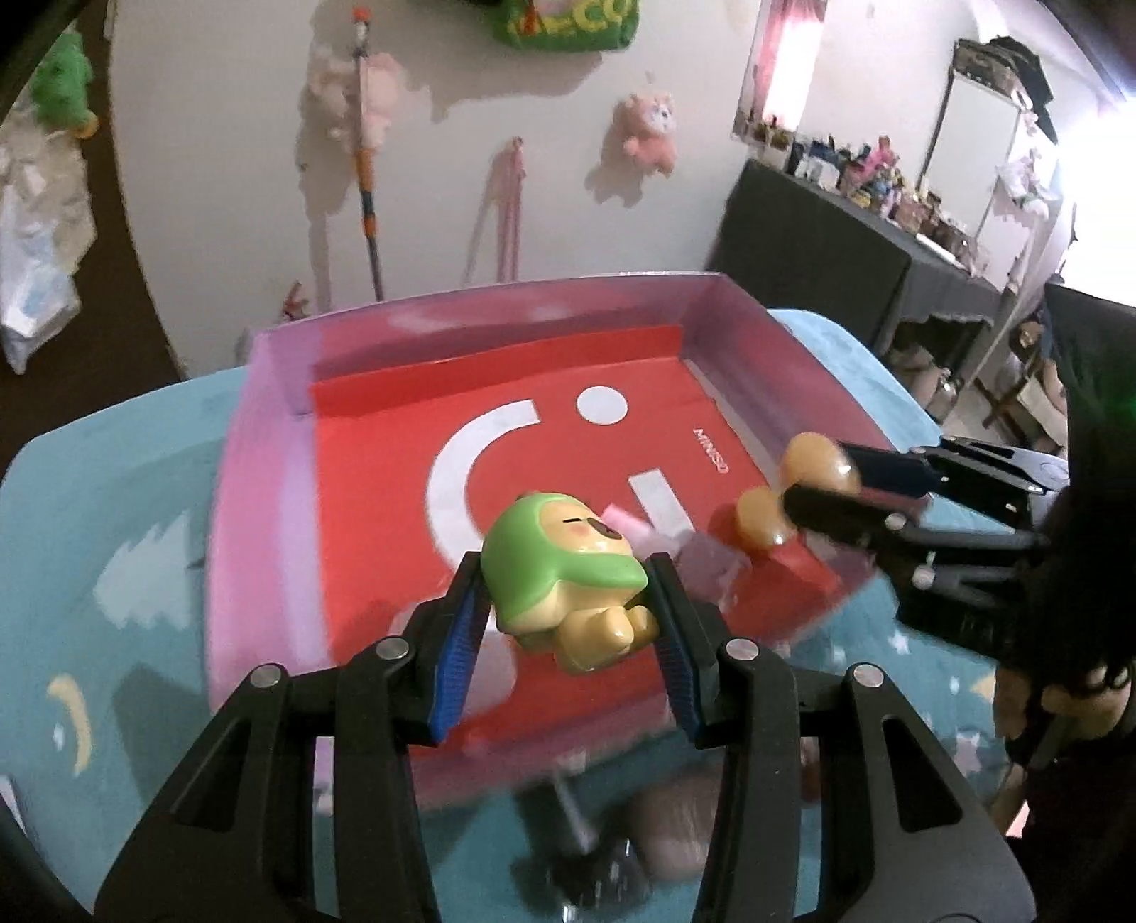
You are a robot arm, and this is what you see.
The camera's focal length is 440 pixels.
**In image pixel coordinates, with x growing rightward, does the green-hooded bear figurine have a larger x value than the orange rounded toy?
a: no b: yes**
a

**Would it be wrong to say the orange rounded toy is in the right half of the picture?
a: yes b: no**
b

**With fake shallow focus locked on the nearest part of the scene, which of the green-hooded bear figurine or the orange rounded toy would look softer?
a: the green-hooded bear figurine b: the orange rounded toy**
b

**With +z pointing forward from the camera, does the orange rounded toy have the lesser z coordinate compared with the green-hooded bear figurine?
a: no b: yes**
a

**Which side border of the image, left or right, has more space between it and the pink box seen at <270, 455>?
a: left b: right**
b

